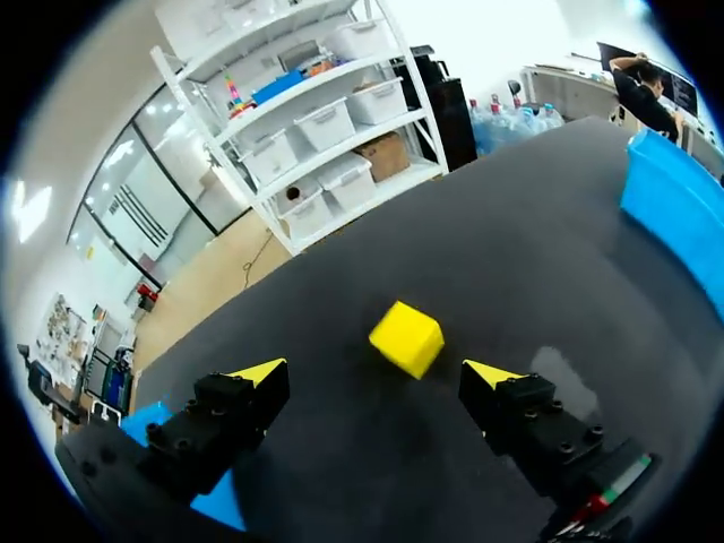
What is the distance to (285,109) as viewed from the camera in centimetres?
123.5

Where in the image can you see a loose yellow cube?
(406,337)

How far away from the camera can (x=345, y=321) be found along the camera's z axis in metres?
0.188

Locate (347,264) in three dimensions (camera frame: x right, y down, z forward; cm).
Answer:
(-2.5, -1.2, 23.0)

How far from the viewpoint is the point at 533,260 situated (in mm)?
157

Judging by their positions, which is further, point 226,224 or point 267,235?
point 226,224

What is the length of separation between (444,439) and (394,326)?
7.6 cm

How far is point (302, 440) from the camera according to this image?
0.444ft

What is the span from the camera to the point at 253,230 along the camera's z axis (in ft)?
7.158

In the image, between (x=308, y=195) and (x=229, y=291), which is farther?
(x=229, y=291)

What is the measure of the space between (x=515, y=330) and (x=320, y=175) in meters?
1.456

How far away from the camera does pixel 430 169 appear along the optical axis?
140.3 cm

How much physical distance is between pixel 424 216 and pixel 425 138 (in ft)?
4.644

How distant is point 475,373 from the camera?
0.288 feet

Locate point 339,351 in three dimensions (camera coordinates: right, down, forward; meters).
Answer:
(-0.025, 0.057, 0.173)

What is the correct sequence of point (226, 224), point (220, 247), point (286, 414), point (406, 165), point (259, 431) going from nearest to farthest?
point (259, 431) → point (286, 414) → point (406, 165) → point (220, 247) → point (226, 224)

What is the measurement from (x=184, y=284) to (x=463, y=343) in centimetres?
315.8

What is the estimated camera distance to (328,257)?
0.248 metres
